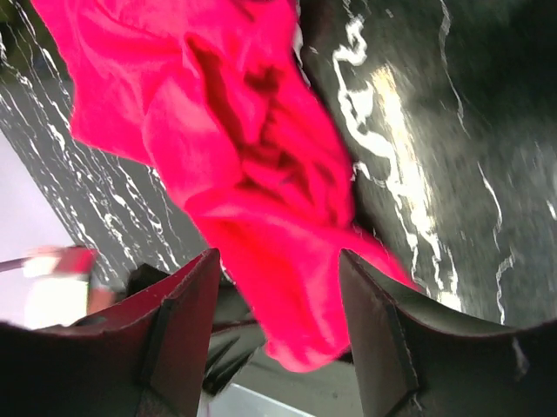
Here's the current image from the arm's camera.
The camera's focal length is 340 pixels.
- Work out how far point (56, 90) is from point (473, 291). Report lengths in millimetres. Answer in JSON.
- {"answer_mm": 511}
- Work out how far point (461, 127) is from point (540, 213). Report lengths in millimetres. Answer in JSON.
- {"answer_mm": 62}
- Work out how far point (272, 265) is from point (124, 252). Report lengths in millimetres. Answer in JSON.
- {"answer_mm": 401}
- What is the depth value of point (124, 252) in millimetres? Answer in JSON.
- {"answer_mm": 566}
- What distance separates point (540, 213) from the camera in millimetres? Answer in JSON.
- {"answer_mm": 179}
